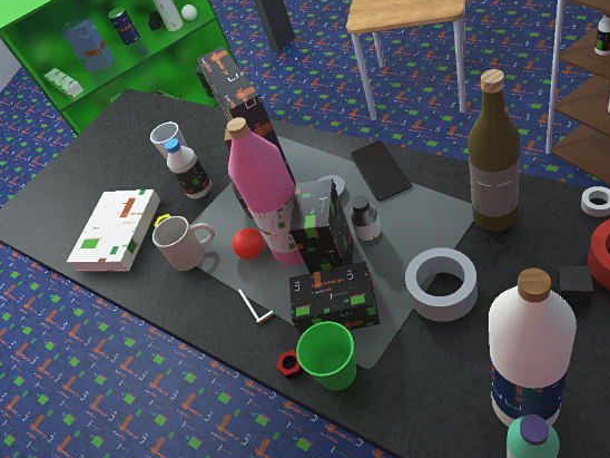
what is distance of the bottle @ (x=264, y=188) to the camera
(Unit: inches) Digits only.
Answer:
33.7
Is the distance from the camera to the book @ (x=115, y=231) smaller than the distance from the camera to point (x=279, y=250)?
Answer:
Nope.
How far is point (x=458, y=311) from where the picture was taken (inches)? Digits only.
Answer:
33.1
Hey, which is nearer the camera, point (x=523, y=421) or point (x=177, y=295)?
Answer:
point (x=523, y=421)
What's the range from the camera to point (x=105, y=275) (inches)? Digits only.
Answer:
44.7
